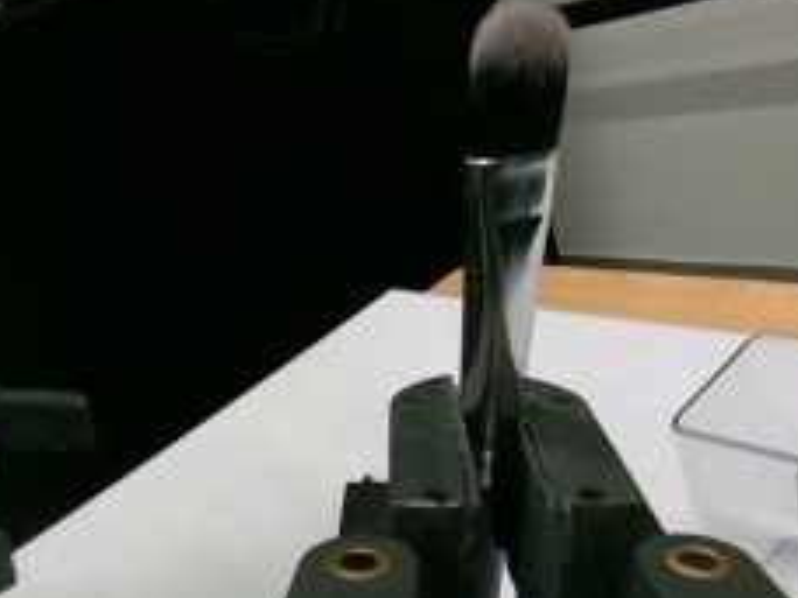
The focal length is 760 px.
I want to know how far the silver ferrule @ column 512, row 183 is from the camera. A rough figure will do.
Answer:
The silver ferrule @ column 512, row 183 sits about 8 cm away.
